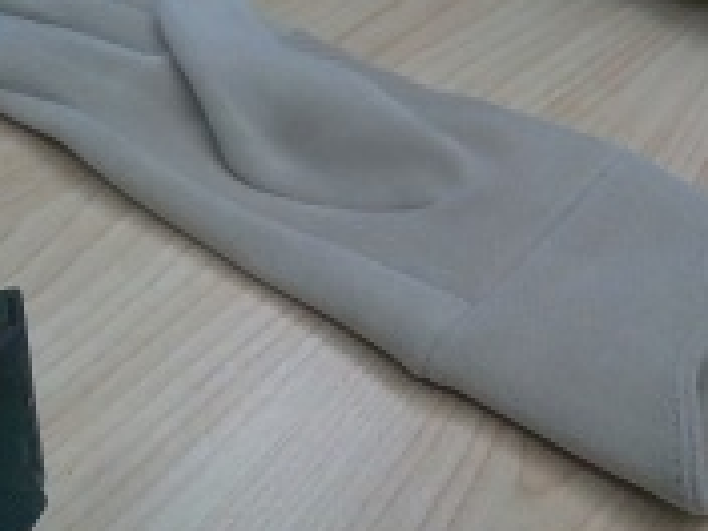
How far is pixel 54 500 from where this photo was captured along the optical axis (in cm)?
15.1

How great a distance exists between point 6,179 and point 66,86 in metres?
0.04

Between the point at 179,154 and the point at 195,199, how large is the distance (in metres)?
0.02

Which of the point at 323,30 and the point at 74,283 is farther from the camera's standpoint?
the point at 323,30

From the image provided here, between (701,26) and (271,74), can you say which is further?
(701,26)

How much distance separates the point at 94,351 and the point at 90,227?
0.04 metres

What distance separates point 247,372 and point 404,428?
0.03 metres

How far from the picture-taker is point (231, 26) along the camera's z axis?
0.25 m

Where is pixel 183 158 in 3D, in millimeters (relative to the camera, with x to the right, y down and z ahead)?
(-43, -27, 223)

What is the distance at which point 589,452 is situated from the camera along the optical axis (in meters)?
0.16

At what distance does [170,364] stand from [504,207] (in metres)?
0.09

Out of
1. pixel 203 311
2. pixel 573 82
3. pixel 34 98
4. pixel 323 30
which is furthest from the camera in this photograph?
pixel 323 30

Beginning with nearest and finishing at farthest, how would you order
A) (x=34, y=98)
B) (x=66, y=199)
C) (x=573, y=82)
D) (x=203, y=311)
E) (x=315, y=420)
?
1. (x=315, y=420)
2. (x=203, y=311)
3. (x=66, y=199)
4. (x=34, y=98)
5. (x=573, y=82)

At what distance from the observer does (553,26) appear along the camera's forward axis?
0.28 meters

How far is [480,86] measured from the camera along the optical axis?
256mm

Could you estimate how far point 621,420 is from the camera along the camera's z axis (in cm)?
15.9

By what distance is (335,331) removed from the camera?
0.598 feet

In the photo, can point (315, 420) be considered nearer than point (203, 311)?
Yes

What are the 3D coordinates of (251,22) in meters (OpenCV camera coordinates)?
(-0.029, -0.069, 0.251)

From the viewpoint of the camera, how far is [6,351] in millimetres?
82

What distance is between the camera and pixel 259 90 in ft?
0.74

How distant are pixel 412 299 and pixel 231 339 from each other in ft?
0.13

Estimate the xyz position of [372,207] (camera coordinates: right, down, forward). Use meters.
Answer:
(0.004, -0.014, 0.210)
